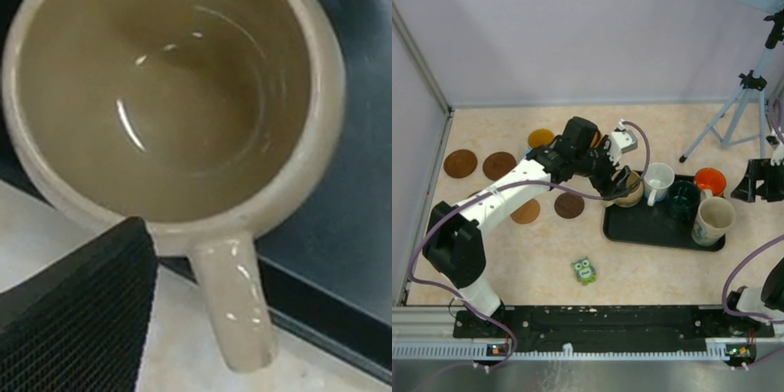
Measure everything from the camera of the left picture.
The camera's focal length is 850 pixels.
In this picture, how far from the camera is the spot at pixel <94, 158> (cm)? 28.0 cm
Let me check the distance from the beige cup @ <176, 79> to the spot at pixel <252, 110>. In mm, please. 30 mm
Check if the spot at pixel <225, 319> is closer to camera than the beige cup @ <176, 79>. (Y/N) Y
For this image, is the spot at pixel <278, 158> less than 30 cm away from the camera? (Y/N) Y
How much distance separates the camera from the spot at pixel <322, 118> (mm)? 230 mm
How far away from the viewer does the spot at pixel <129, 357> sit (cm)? 14.1 cm
